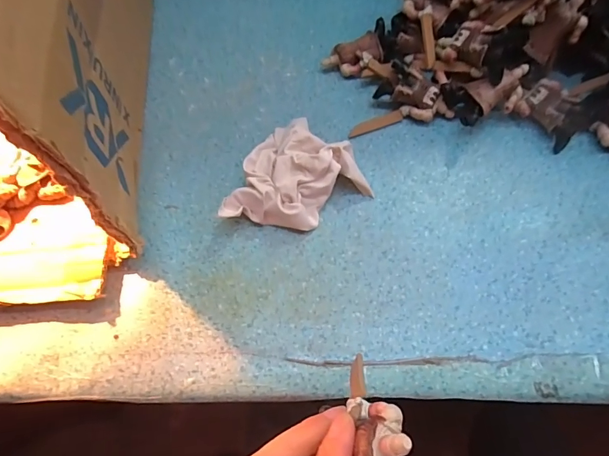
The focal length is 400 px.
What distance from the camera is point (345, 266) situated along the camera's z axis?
10.50 inches

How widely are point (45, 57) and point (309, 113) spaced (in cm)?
18.9

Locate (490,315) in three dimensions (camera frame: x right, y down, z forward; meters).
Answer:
(0.116, 0.055, 0.250)

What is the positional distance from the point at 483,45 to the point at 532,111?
0.064 meters

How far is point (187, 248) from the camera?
0.900ft

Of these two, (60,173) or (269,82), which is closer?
(60,173)

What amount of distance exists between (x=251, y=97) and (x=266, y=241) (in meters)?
0.130

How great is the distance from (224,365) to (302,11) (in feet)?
1.042

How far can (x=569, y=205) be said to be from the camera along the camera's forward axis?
280 mm

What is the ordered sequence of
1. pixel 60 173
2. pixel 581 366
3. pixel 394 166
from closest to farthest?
pixel 60 173 < pixel 581 366 < pixel 394 166

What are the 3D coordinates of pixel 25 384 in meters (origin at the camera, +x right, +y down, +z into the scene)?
(-0.170, 0.096, 0.239)

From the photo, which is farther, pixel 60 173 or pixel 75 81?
pixel 75 81

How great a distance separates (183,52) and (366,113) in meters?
0.171

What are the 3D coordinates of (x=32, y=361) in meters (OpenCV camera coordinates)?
(-0.168, 0.083, 0.242)

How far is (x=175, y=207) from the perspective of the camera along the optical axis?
0.947 feet

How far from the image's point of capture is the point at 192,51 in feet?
1.169

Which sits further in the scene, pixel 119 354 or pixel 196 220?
pixel 196 220

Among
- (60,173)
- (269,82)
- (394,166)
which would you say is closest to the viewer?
(60,173)

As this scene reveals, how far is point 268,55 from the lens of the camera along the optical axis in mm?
351

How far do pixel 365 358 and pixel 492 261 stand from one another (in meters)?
0.107

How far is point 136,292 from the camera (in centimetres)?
26.0

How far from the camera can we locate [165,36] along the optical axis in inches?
14.34

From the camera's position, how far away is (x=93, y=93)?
0.764 ft
